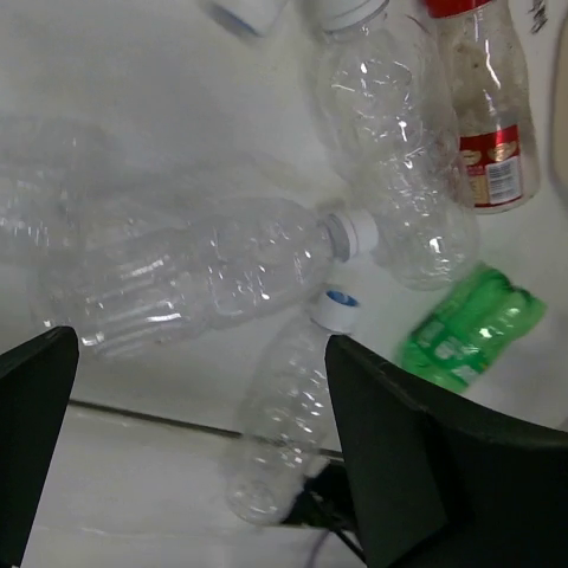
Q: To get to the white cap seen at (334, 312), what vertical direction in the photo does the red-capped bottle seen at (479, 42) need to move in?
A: down
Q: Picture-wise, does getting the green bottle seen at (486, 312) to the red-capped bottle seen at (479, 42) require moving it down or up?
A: up
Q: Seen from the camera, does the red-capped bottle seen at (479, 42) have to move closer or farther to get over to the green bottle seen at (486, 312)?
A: farther
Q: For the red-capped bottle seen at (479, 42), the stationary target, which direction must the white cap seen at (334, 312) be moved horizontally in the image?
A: right
